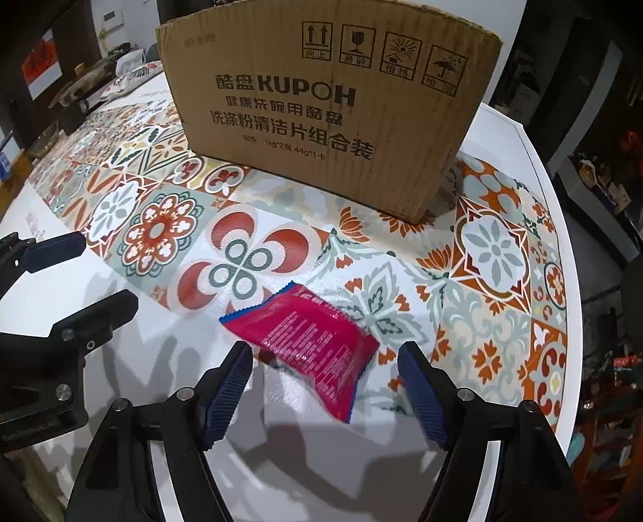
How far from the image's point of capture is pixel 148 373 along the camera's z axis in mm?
126

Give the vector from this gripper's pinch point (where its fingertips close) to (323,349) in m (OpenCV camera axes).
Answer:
(-0.002, -0.004, -0.020)

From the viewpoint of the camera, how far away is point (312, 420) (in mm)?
123

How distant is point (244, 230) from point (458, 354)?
0.572ft

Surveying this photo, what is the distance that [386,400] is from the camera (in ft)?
0.425

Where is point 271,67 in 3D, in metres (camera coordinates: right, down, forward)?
(-0.032, -0.124, 0.105)

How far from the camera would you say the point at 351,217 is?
0.183 m

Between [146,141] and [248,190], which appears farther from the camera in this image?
[146,141]

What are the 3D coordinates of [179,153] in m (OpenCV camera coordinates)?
(-0.165, -0.140, 0.220)

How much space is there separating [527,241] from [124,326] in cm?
36.4

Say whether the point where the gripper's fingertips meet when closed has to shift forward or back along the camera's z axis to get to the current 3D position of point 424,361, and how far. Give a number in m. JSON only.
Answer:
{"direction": "back", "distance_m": 0.033}

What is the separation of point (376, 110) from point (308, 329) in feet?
0.397

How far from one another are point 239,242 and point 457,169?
23.1 cm

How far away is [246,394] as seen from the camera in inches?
5.01

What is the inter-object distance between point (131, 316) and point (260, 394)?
8.5 centimetres

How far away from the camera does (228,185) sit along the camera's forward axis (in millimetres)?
195

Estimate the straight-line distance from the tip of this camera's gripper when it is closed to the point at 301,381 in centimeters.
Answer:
2.8

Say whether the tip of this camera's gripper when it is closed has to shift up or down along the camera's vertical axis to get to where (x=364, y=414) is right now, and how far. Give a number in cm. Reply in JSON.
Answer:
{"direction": "down", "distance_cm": 4.3}

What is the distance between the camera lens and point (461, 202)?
0.201 m

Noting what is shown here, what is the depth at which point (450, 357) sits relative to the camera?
141 mm

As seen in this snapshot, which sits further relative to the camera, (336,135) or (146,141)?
(146,141)

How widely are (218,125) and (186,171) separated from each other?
0.067 metres

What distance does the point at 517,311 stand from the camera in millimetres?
156

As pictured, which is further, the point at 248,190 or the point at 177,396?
the point at 248,190

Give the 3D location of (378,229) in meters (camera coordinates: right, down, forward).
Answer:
(0.040, -0.036, 0.180)

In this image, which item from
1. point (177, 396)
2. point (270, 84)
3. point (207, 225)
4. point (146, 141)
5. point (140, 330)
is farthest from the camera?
point (146, 141)

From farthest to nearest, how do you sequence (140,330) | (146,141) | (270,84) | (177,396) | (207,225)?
(146,141), (207,225), (140,330), (270,84), (177,396)
